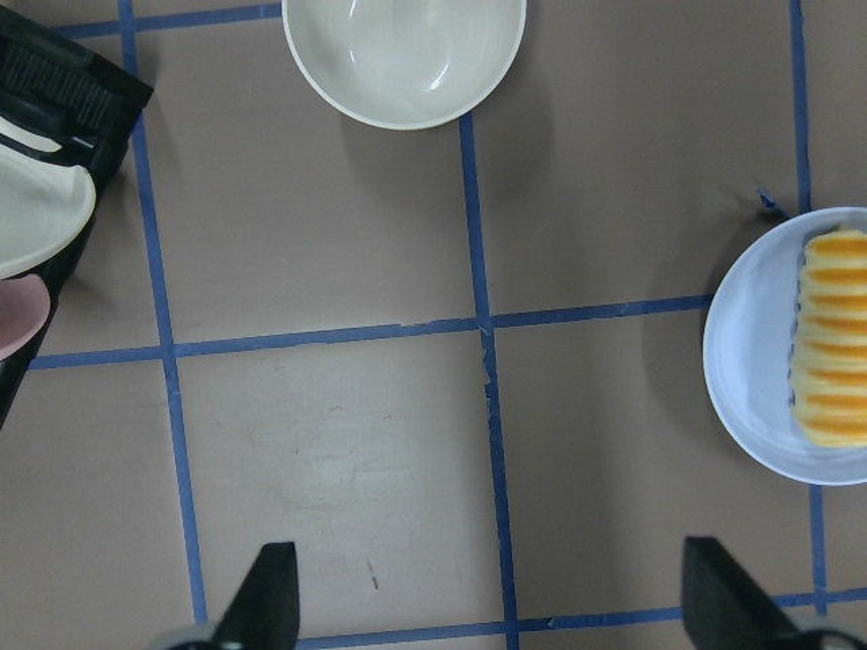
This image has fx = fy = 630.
Input: Question for the scene: gripper goes 100 millimetres ahead in its facing direction — is the bread seen at (829, 358) still beyond it?
(A) Yes
(B) No
Output: A
Input: Compared with the jaws, is the bread seen at (829, 358) on the left or the right?
(A) left
(B) right
Output: B
